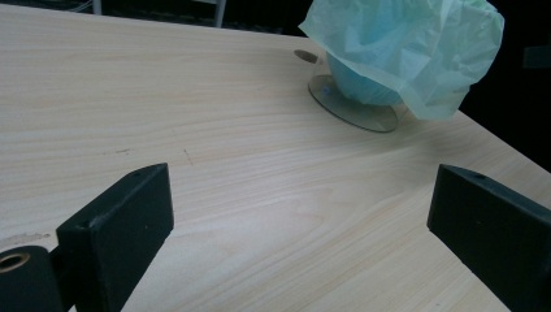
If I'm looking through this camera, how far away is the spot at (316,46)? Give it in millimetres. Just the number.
544
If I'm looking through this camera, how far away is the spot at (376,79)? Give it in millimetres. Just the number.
287
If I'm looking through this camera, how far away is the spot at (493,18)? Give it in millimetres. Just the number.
266
